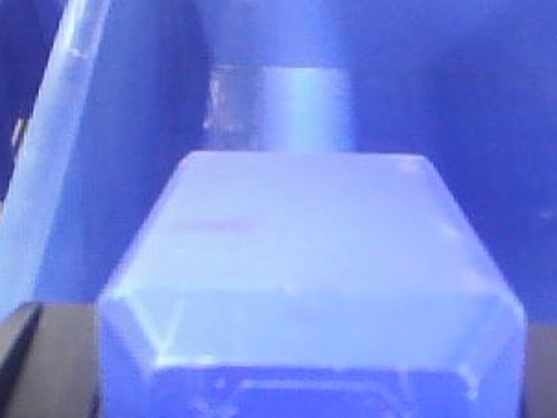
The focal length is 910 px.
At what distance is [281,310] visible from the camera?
0.283ft

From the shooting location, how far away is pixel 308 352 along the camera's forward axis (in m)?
0.083

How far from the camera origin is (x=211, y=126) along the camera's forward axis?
0.586m

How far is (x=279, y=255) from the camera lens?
0.098m

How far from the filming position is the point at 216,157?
143 millimetres

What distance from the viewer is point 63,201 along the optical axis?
32.0 centimetres

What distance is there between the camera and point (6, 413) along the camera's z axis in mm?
97

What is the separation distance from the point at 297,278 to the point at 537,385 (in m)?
0.030

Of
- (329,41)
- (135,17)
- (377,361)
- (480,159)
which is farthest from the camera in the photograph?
(329,41)

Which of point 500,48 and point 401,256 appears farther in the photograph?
point 500,48

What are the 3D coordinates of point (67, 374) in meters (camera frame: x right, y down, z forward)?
(-0.024, 0.019, 0.103)

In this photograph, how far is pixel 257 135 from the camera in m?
0.581

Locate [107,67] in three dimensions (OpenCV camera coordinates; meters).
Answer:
(-0.073, -0.061, 0.388)

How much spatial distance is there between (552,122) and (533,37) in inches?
2.35

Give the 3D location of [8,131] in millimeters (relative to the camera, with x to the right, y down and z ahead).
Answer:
(-130, -37, 440)

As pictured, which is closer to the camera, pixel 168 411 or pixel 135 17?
pixel 168 411

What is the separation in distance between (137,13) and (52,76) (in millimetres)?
107

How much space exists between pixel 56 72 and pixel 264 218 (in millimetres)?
266

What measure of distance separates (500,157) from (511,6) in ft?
0.336

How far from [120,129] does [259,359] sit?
1.112 feet

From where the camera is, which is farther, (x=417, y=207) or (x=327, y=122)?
(x=327, y=122)

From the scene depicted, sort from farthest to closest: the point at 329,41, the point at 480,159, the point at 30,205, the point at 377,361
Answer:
the point at 329,41
the point at 480,159
the point at 30,205
the point at 377,361

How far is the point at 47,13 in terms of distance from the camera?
1.589 feet
